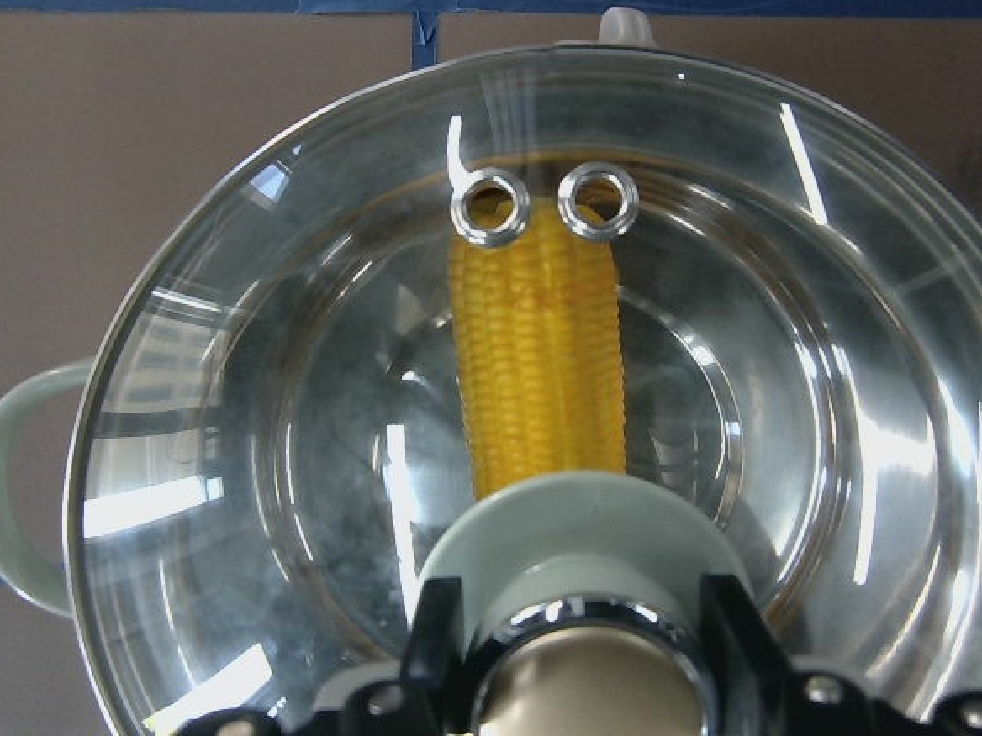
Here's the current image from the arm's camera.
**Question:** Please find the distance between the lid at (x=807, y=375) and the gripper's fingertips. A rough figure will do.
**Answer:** 13cm

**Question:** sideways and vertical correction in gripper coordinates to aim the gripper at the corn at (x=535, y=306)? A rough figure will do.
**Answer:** left by 1cm / up by 6cm

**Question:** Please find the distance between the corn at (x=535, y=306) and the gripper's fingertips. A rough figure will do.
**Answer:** 9cm

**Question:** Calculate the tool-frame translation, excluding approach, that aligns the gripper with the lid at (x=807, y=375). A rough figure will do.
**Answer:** right by 8cm / up by 4cm

